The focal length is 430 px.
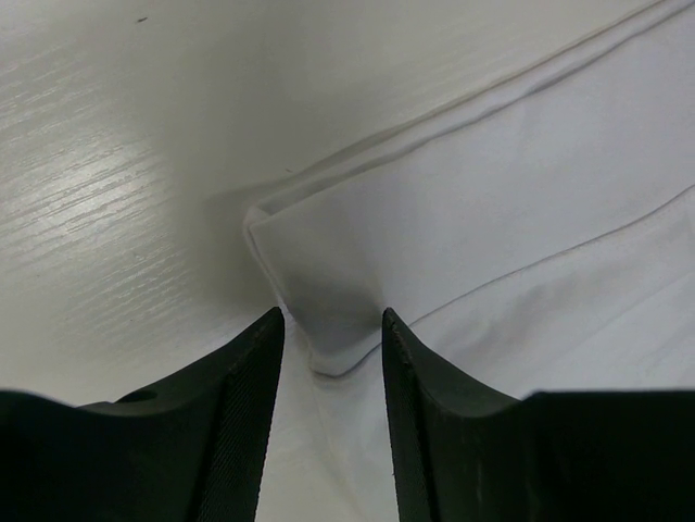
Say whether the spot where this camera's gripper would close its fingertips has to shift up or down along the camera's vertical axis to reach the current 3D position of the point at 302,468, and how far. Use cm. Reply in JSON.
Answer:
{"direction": "down", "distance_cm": 7.6}

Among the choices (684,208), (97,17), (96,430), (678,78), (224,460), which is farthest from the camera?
(684,208)

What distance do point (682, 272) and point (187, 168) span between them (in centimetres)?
21.7

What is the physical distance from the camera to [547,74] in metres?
0.143

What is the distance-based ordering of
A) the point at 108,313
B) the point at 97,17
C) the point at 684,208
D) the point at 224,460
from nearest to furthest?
the point at 224,460 < the point at 97,17 < the point at 108,313 < the point at 684,208

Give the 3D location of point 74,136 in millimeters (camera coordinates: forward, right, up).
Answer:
(114, -74, 35)

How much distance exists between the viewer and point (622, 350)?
0.708 ft

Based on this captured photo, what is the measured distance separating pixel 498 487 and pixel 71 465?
4.1cm

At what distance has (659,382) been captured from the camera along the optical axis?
232 mm

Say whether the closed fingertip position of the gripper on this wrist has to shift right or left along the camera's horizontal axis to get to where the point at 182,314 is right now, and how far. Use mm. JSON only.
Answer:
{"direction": "left", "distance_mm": 50}

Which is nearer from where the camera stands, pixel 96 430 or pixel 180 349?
pixel 96 430

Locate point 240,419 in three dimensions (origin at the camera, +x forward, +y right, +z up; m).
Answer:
(0.087, -0.022, -0.031)

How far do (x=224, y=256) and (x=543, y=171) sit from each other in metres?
0.119

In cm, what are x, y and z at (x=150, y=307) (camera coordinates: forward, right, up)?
(14.0, -6.5, -1.4)

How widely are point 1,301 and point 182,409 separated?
0.103 meters

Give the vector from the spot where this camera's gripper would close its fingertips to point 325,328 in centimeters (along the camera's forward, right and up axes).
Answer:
(1.2, -0.2, -0.7)

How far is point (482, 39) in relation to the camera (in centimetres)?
13.2

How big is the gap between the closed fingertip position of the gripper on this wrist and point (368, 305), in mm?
18

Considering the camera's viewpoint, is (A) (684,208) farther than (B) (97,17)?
Yes

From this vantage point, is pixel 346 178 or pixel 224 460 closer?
pixel 224 460

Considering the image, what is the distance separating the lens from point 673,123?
0.543 feet

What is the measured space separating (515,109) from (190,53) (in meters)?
0.104

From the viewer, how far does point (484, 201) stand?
15.6 cm

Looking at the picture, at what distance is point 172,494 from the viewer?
6.0 cm

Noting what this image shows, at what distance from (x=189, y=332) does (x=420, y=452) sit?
0.109 meters

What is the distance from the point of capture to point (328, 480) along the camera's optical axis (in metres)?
0.203

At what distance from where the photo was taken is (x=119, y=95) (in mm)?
113
